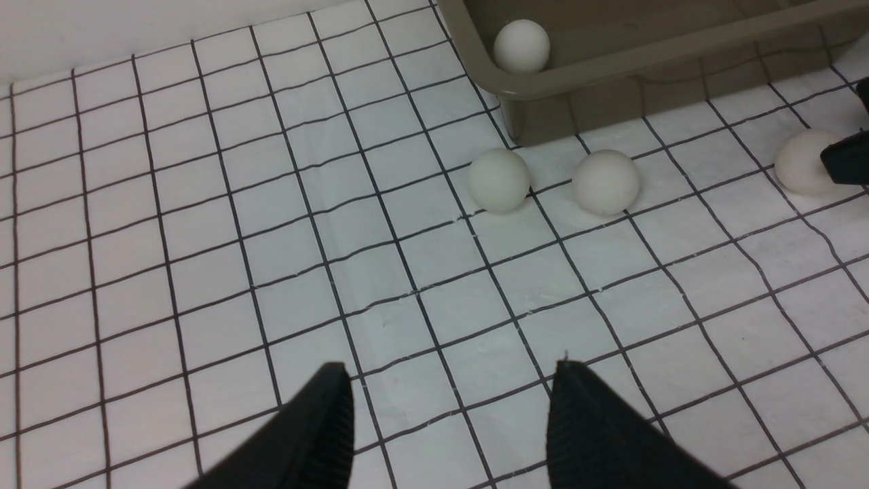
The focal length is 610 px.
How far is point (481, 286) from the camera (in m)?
0.376
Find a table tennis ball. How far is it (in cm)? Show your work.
Location: (523, 39)
Opposite edges: (493, 46), (550, 46)
Apparent size = 550 - 493 = 57 px
Physical size ≈ 4.1 cm
Distance from the camera = focal length * physical size / apparent size = 610 * 4.1 / 57 = 43.9 cm
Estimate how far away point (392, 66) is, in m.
0.477
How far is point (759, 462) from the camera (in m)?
0.319
